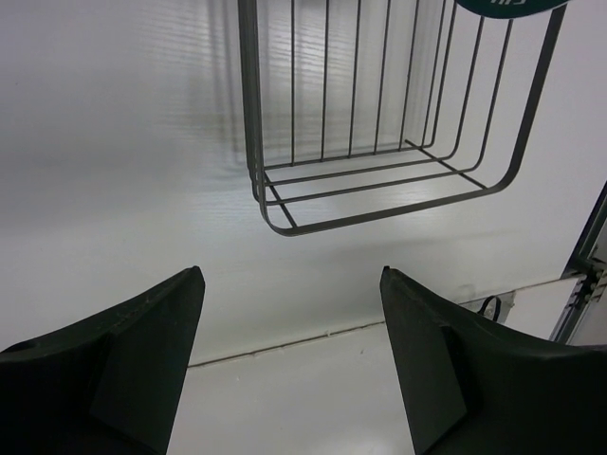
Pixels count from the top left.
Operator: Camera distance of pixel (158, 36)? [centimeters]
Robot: 26.7cm.
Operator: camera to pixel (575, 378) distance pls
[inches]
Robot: 1.8in.
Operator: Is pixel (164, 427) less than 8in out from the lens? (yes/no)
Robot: Yes.
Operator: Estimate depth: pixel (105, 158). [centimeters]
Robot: 28.5cm.
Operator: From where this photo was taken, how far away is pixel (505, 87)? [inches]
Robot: 17.3in.
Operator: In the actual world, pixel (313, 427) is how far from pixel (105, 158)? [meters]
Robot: 0.484m.
